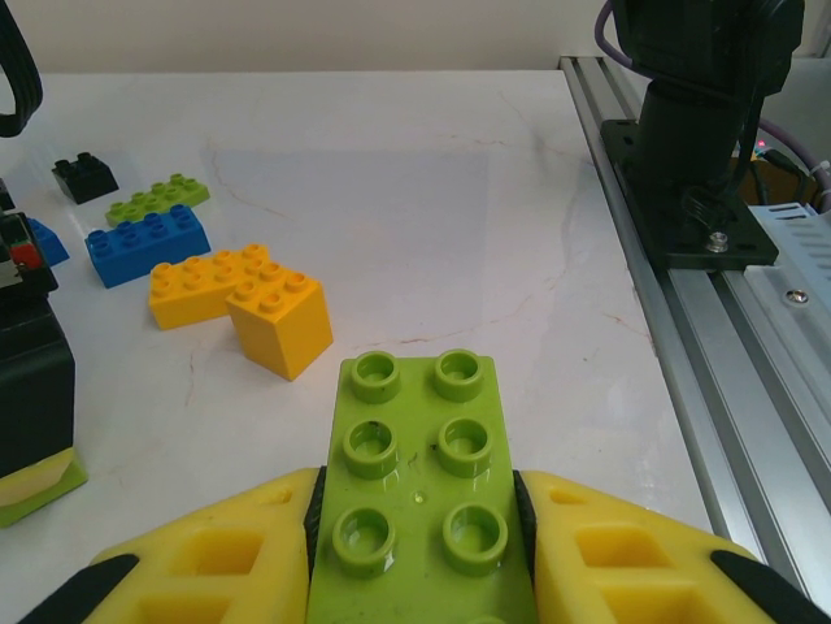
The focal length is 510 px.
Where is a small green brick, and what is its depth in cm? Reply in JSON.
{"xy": [183, 189], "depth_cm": 36.9}
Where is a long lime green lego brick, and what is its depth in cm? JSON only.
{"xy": [420, 540], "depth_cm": 7.6}
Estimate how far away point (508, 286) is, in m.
0.29
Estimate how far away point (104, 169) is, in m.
0.38
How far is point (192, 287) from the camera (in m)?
0.26
